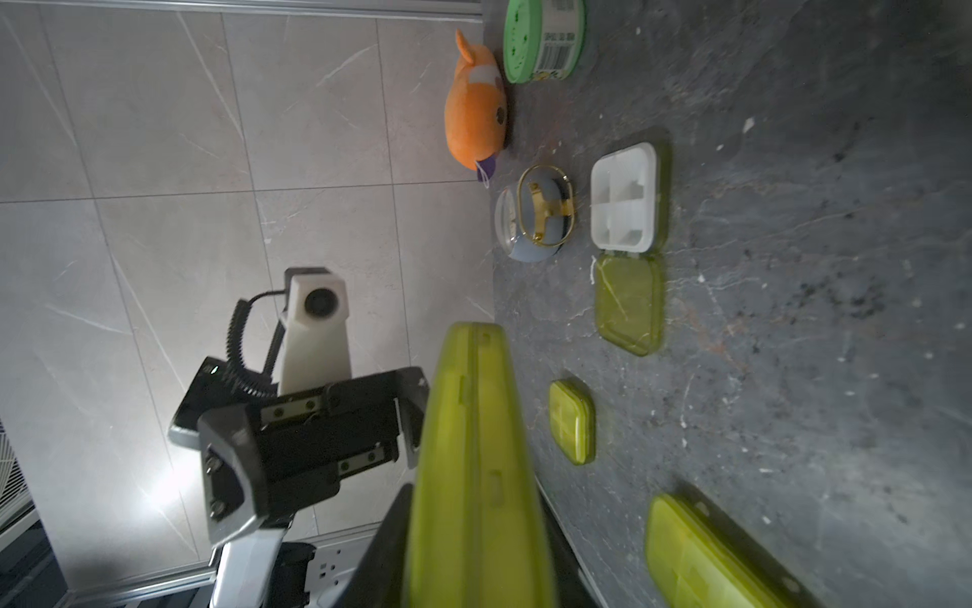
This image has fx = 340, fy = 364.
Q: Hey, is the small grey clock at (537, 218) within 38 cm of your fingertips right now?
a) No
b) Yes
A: b
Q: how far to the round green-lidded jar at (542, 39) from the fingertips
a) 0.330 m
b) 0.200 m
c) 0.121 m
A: a
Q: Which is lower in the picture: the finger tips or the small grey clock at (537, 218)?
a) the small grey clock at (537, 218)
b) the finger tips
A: b
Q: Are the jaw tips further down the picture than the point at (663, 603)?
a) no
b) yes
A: a
